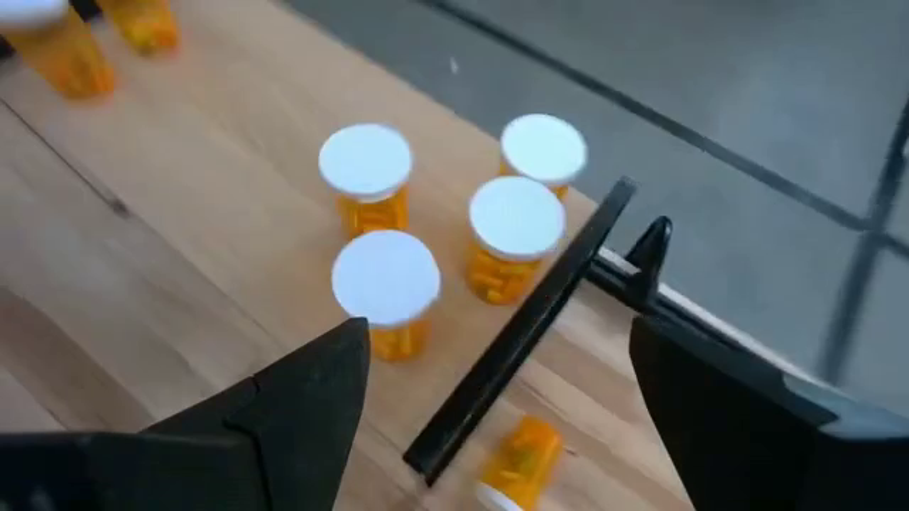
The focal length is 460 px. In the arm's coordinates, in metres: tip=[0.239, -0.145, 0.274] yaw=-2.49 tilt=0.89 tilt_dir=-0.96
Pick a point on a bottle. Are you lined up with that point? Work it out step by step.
Bottle: pixel (46, 30)
Going straight down, the gripper lands at: (460, 465)
Offset right in the picture ≈ -0.253 m
Offset up in the picture ≈ 0.211 m
Picture right, in the arm's axes = (cos(yaw), sin(yaw)) = (cos(-2.49), sin(-2.49)) = (-0.795, -0.606)
Picture up, in the arm's axes = (-sin(yaw), cos(yaw)) = (0.606, -0.795)
Move = offset right × picture right + offset up × picture up = -0.253 × (-0.795, -0.606) + 0.211 × (0.606, -0.795) = (0.329, -0.014) m
New position = tip + move = (0.239, -0.145) + (0.329, -0.014) = (0.568, -0.159) m
Distance to move = √(0.329² + (-0.014)²) = 0.329 m
Lined up (within 0.02 m)? 0.329 ≥ 0.02, so no
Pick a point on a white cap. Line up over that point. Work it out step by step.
White cap: pixel (387, 277)
Going straight down, the gripper lands at: (460, 465)
Offset right in the picture ≈ -0.040 m
Offset up in the picture ≈ 0.052 m
Picture right, in the arm's axes = (cos(yaw), sin(yaw)) = (cos(-2.49), sin(-2.49)) = (-0.795, -0.606)
Picture up, in the arm's axes = (-sin(yaw), cos(yaw)) = (0.606, -0.795)
Move = offset right × picture right + offset up × picture up = -0.040 × (-0.795, -0.606) + 0.052 × (0.606, -0.795) = (0.063, -0.017) m
New position = tip + move = (0.239, -0.145) + (0.063, -0.017) = (0.302, -0.162) m
Distance to move = √(0.063² + (-0.017)²) = 0.065 m
Lined up before moving (within 0.02 m)? 0.065 ≥ 0.02, so no
